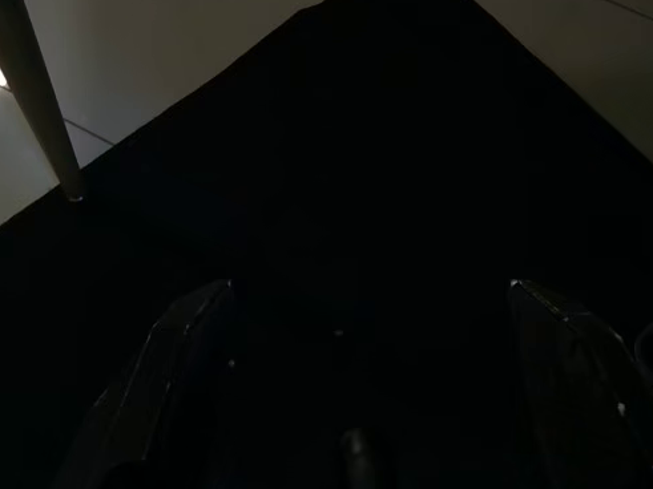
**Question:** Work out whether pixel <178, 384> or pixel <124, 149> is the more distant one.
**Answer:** pixel <124, 149>

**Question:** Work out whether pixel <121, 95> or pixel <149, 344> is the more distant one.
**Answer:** pixel <121, 95>

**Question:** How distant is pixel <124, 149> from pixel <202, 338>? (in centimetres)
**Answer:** 83.0

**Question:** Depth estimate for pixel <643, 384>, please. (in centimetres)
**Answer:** 7.4

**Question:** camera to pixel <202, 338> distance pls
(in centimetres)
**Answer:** 8.5

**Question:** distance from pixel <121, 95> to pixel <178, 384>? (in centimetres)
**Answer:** 89.5

